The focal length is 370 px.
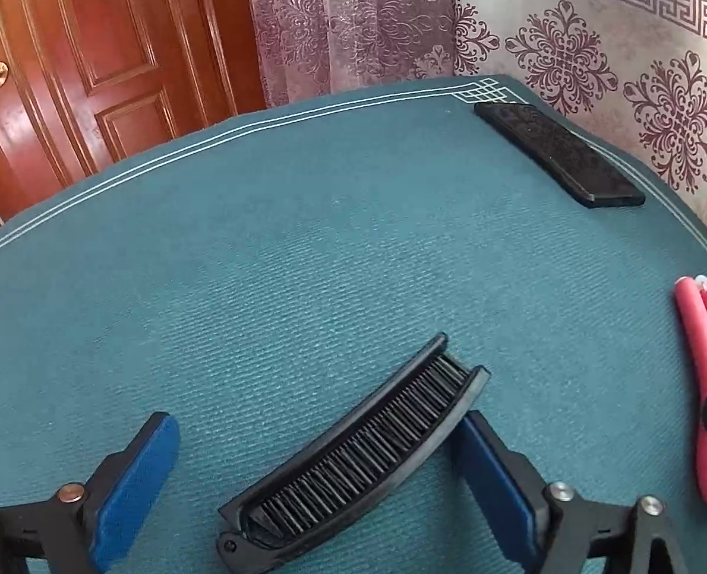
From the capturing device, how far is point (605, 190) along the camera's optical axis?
20.3cm

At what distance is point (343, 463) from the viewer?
97mm

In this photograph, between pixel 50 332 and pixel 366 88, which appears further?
pixel 366 88

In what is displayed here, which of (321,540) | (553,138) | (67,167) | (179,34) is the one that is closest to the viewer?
(321,540)

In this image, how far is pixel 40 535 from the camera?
0.040 m

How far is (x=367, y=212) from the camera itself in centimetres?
19.5

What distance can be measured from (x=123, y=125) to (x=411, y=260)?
90.8cm

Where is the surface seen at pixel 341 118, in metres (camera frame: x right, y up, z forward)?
(-0.007, 0.143, 0.286)

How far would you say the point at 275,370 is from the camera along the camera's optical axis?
0.133 meters

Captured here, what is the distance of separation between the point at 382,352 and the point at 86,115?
0.954 metres

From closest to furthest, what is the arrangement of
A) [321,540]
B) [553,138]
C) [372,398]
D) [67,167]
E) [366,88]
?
[321,540]
[372,398]
[553,138]
[366,88]
[67,167]

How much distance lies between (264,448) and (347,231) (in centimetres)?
11.3

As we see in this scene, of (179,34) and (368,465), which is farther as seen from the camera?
(179,34)

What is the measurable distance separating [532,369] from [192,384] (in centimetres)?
13.4

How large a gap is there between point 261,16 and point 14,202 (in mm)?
857

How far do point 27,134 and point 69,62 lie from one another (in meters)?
0.216

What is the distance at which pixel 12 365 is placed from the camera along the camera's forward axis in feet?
0.429

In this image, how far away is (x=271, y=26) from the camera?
37.2 centimetres

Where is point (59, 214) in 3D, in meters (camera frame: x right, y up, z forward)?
(-0.238, 0.066, 0.224)

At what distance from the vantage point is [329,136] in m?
0.261

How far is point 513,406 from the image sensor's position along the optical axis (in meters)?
0.120

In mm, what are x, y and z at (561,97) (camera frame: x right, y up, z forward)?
(244, 221, 331)

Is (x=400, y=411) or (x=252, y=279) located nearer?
(x=400, y=411)
